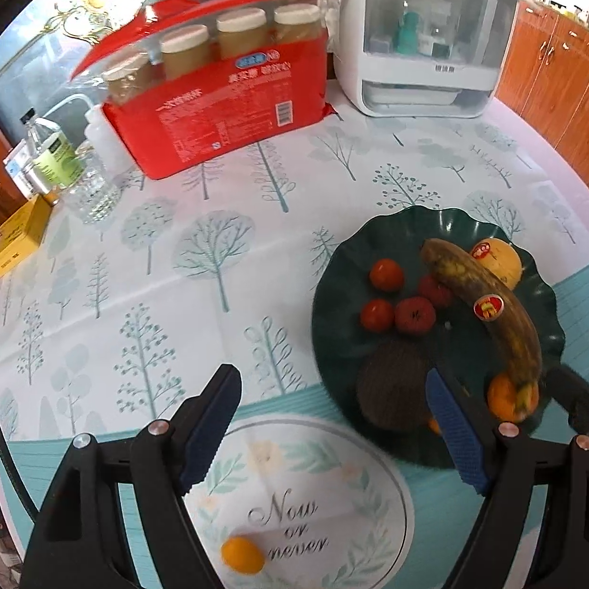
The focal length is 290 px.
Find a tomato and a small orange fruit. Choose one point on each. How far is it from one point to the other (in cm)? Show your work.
Tomato: pixel (378, 315), depth: about 23.1 cm
Small orange fruit: pixel (510, 403), depth: about 18.2 cm
Difference across the image: about 12.1 cm
Depth difference = 23.1 - 18.2 = 4.9 cm
Straight-line distance = sqrt(difference across the image^2 + depth difference^2) = sqrt(12.1^2 + 4.9^2) = 13.1 cm
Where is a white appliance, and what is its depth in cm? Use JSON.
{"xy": [399, 64], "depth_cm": 28.8}
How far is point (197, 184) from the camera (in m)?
0.336
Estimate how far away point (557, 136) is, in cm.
120.0
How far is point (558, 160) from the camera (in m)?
0.371
